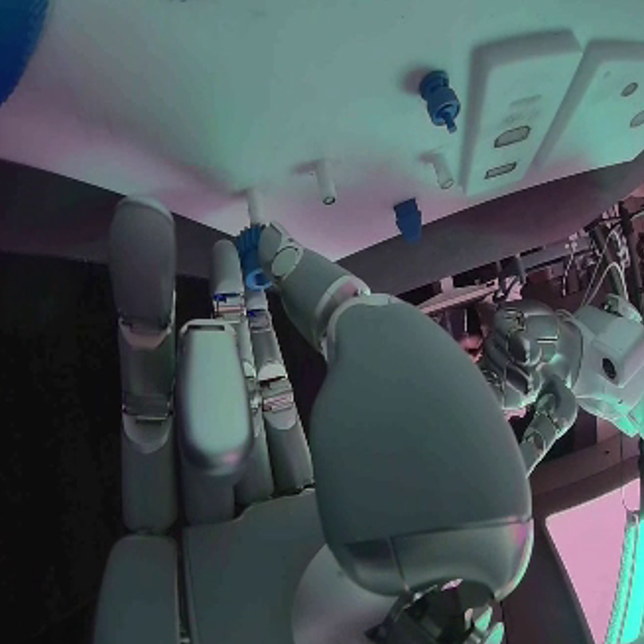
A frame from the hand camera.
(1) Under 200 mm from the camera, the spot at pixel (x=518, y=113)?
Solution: yes
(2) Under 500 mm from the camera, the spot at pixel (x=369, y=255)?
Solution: yes
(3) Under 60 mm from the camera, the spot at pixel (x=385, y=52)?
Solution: no
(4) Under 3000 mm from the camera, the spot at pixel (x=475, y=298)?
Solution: yes
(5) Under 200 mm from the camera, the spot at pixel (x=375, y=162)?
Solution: yes
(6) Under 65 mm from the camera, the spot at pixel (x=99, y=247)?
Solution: no
